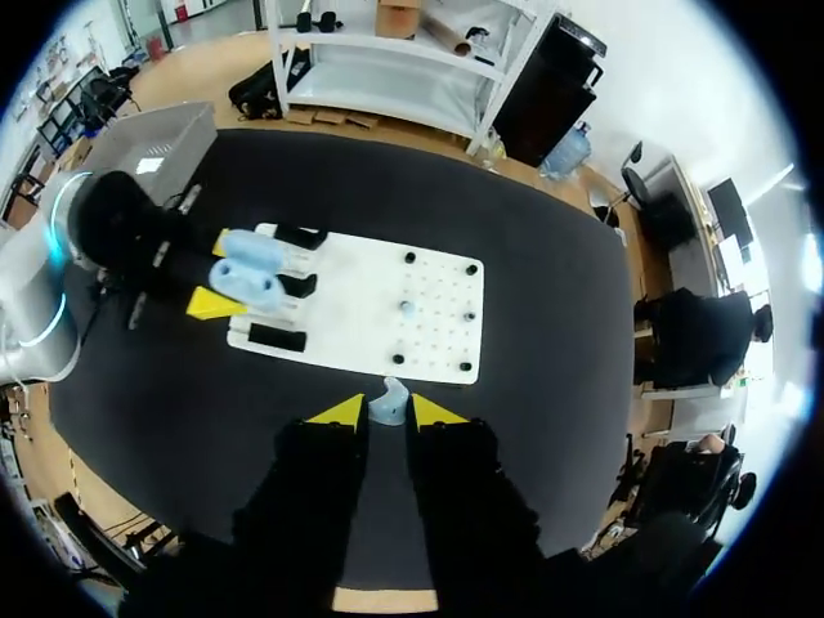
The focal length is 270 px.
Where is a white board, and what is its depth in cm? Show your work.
Pixel: (353, 321)
Edge pixels: (350, 369), (372, 240)
Span in the image = √((372 - 350)² + (369 - 240)²) = 131 px
Physical span ≈ 15.5 cm
Distance from the camera = focal length × physical span / span in the image = 270 × 15.5 / 131 = 31.9 cm
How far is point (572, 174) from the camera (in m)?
1.532
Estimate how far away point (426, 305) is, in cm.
31.9
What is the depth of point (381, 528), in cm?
24.7
